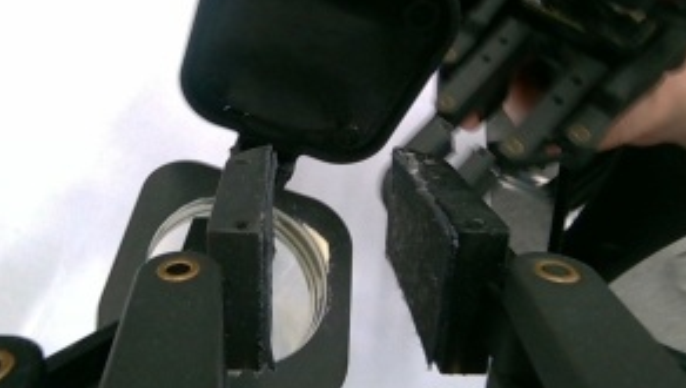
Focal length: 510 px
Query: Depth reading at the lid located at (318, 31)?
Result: 14.9 cm
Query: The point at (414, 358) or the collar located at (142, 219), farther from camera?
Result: The point at (414, 358)
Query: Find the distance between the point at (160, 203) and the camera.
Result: 15.6 cm
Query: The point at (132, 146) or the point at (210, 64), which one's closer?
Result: The point at (210, 64)
